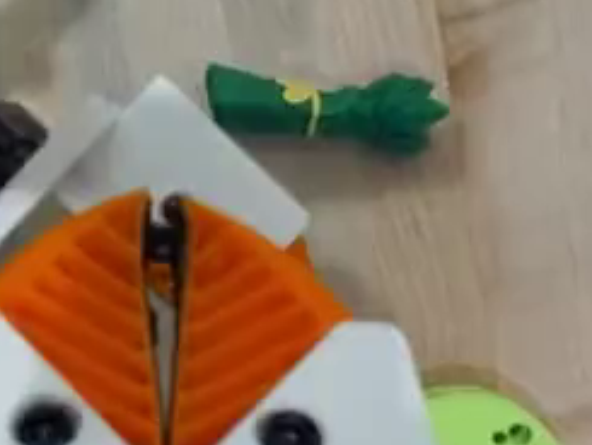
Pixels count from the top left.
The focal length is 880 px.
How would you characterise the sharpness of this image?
Soft and somewhat blurry.
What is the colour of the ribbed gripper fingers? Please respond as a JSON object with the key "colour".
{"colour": "orange"}
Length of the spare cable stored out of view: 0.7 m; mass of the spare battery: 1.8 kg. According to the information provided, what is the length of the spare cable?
0.7 m
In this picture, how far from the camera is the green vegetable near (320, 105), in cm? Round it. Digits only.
39
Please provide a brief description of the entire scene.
The photograph shows a gripper with orange ribbed fingers and white mounting parts above a pale wooden surface. A dark green bundle with a yellow band lies near the top, and part of a bright lime-green object with dark markings is visible at the lower right. A dark object also appears at the left edge.
